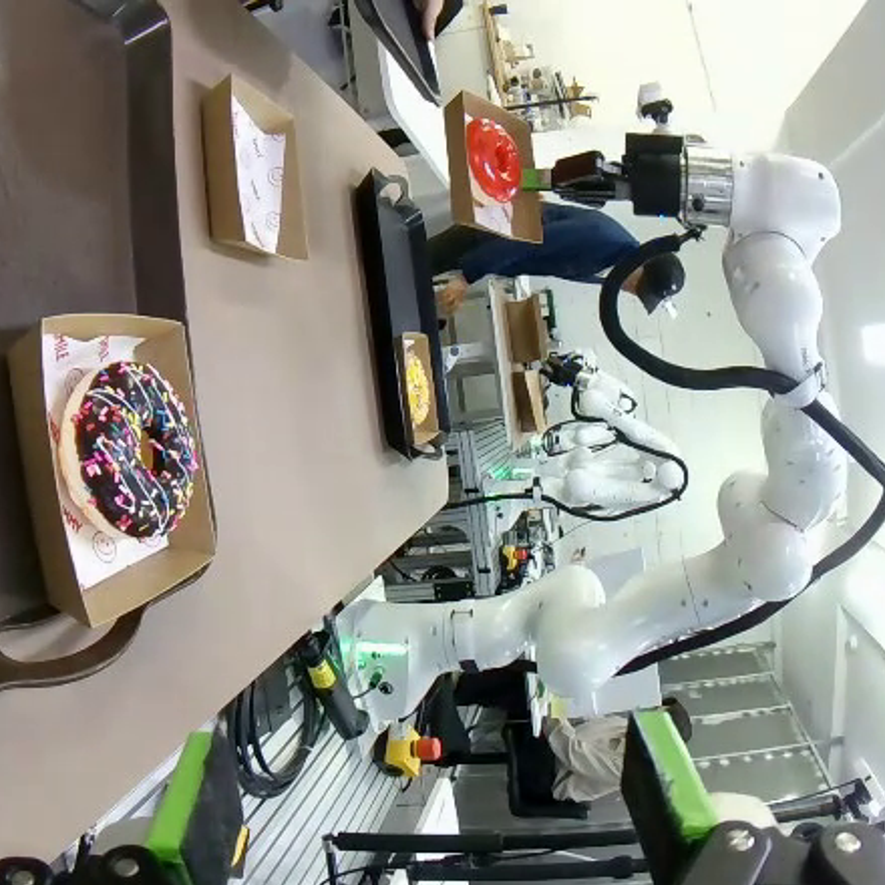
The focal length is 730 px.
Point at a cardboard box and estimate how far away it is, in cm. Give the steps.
Position in the image: (527, 332)
Edge pixels: (519, 300), (534, 363)
Apparent size = sqrt((534 - 519)**2 + (363 - 300)**2) = 65 px
Actual size ~ 25.2 cm
Depth = focal length * actual size / apparent size = 730 * 25.2 / 65 = 283.0 cm
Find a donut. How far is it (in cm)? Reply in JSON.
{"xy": [129, 461], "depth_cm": 33.7}
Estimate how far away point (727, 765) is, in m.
4.401
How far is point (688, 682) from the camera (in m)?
5.194
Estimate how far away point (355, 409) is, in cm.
84.2
